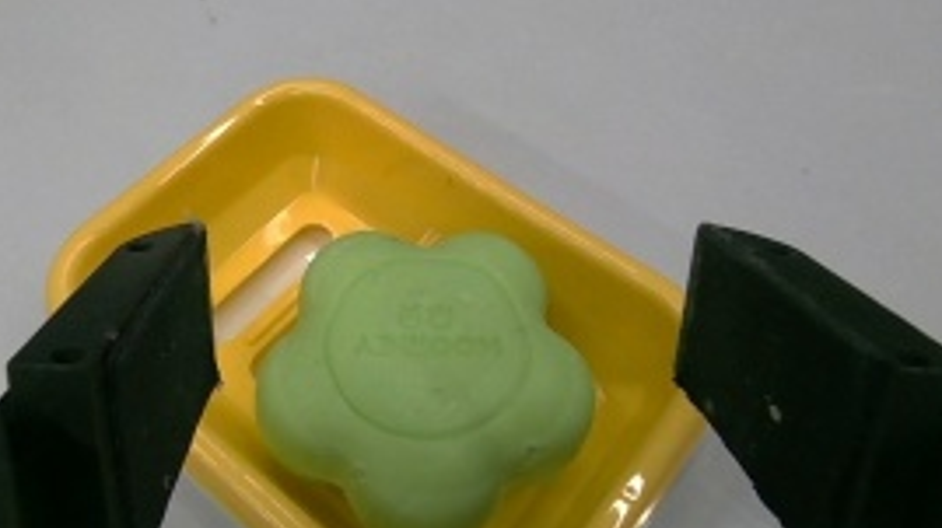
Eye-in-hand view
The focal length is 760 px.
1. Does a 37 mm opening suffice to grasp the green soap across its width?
no
